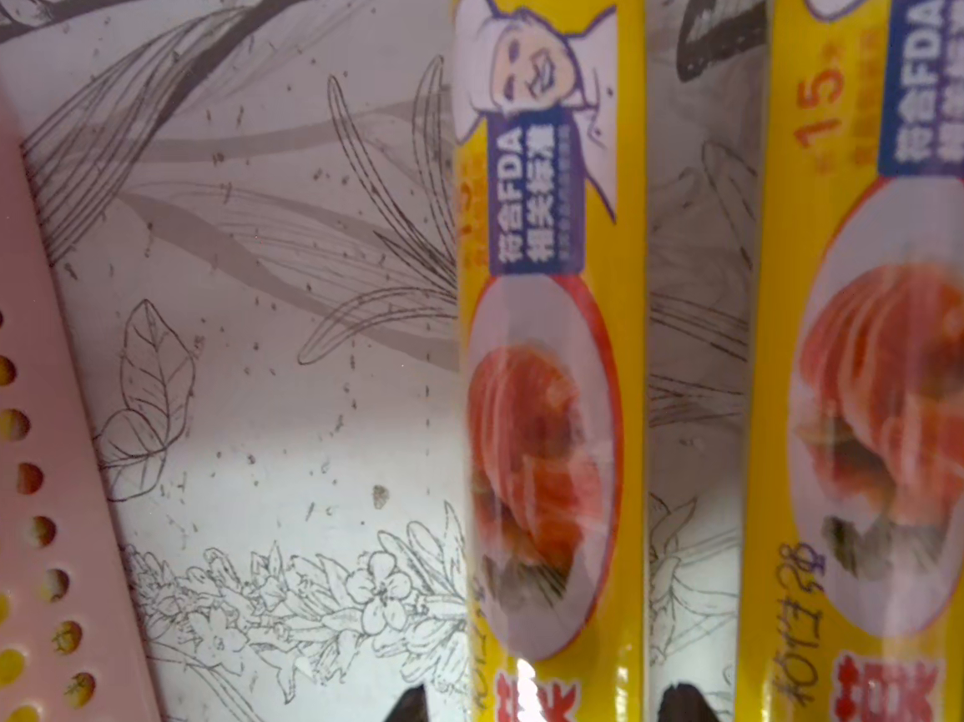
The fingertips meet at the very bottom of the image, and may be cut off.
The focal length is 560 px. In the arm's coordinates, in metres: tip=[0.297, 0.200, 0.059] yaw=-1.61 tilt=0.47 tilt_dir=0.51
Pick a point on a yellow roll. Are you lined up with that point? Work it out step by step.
Yellow roll: at (551, 343)
Where the gripper would land: (568, 679)
Offset right in the picture: about -0.003 m
Offset up in the picture: about 0.060 m
Picture right, in the arm's axes = (cos(yaw), sin(yaw)) = (cos(-1.61), sin(-1.61)) = (-0.039, -0.999)
Picture up, in the arm's axes = (-sin(yaw), cos(yaw)) = (0.999, -0.039)
Move = offset right * picture right + offset up * picture up = -0.003 * (-0.039, -0.999) + 0.060 * (0.999, -0.039) = (0.060, 0.001) m
Target = tip + move = (0.297, 0.200) + (0.060, 0.001) = (0.357, 0.201) m
Distance to move = sqrt(0.060^2 + 0.001^2) = 0.060 m
Lined up (within 0.02 m)? 0.060 >= 0.02, so no
